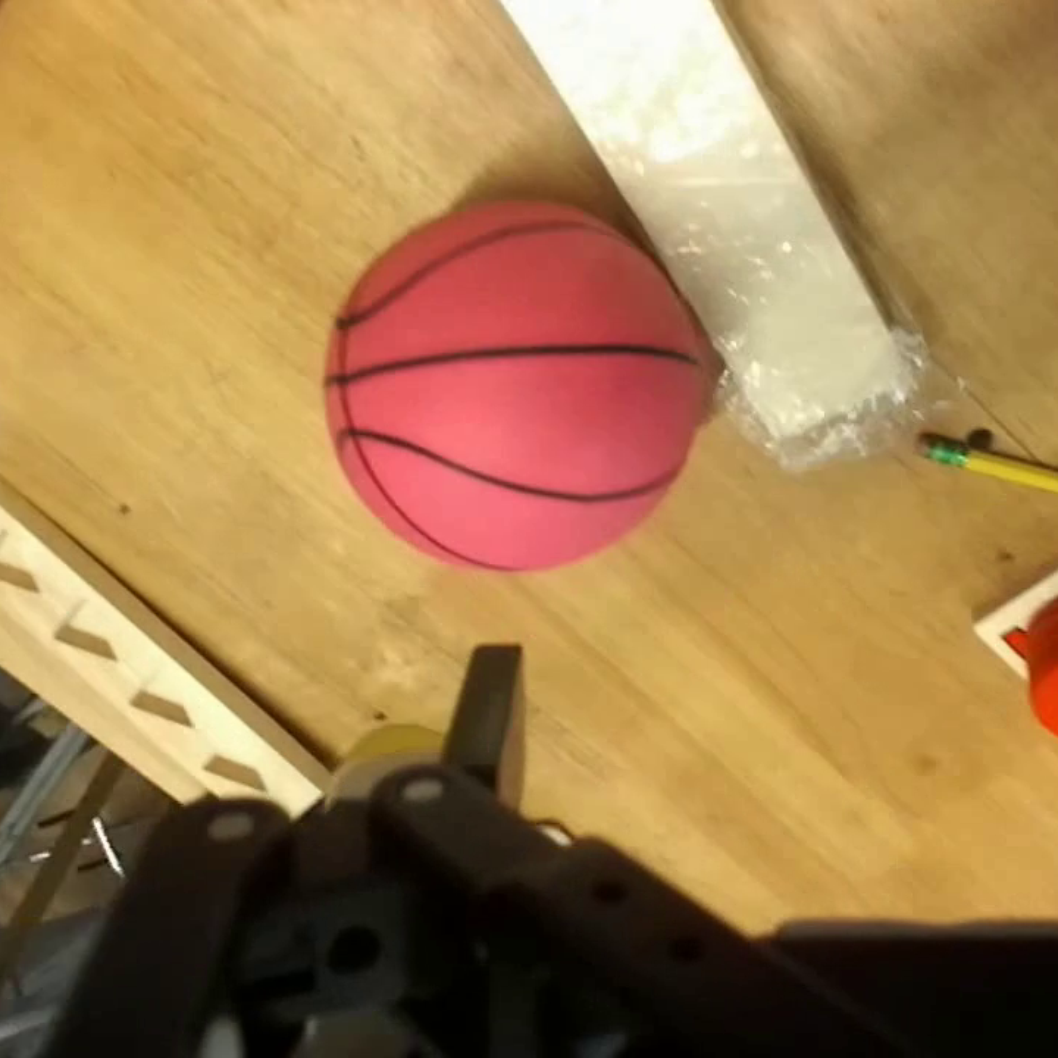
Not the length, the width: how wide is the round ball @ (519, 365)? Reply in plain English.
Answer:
Somewhere near 11.0 cm.
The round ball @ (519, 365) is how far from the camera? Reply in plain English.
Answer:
28.9 cm or so.
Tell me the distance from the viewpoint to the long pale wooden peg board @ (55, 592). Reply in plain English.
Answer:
The camera is 51.0 cm from the long pale wooden peg board @ (55, 592).
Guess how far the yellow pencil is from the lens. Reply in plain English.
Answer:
37.9 cm.
